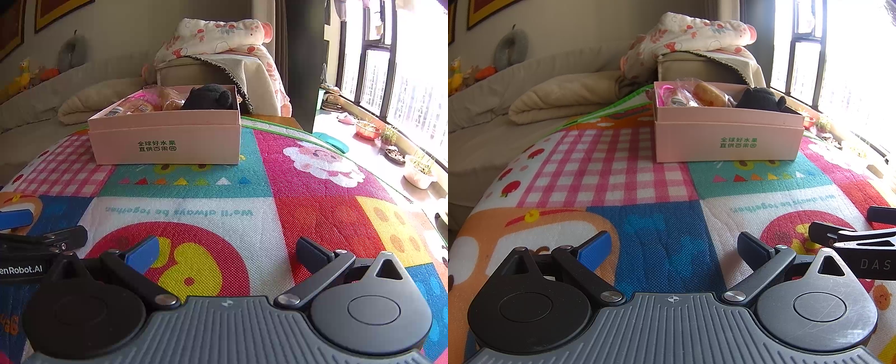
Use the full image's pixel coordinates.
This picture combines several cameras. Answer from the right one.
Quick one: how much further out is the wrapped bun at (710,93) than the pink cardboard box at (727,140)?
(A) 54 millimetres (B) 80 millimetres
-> A
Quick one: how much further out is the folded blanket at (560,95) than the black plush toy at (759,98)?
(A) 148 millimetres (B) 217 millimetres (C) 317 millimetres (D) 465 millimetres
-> C
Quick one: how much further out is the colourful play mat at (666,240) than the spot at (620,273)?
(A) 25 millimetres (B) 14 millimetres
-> A
